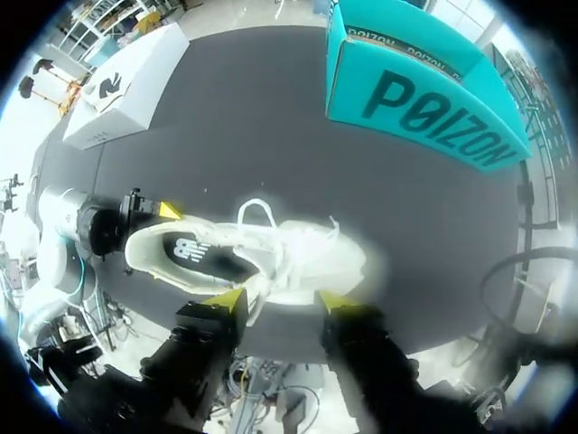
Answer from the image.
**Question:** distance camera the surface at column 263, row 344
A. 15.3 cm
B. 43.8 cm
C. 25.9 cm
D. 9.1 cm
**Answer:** C

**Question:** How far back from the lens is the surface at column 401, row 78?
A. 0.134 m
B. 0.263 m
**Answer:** A

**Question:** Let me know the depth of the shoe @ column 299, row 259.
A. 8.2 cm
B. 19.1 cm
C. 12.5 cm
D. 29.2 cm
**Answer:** B

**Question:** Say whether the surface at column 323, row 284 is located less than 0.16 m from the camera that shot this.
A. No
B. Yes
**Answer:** A

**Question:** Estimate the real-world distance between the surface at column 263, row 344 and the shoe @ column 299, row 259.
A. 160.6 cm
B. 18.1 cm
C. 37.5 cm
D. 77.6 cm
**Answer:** B

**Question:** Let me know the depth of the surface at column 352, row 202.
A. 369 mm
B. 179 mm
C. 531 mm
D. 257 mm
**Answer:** D

